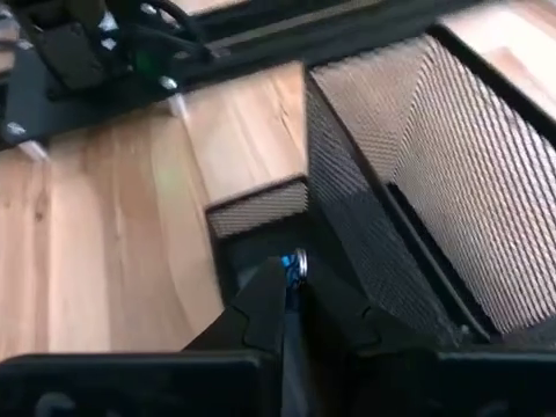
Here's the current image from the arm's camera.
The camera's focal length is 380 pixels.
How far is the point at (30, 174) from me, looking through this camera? 24.6 centimeters
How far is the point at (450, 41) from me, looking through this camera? 13.4 centimeters
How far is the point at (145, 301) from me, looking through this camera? 19.1 centimeters
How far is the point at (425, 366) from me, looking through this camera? 3.8 centimeters
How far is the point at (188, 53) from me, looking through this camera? 26.6 centimeters
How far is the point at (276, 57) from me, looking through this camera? 28.2 centimeters
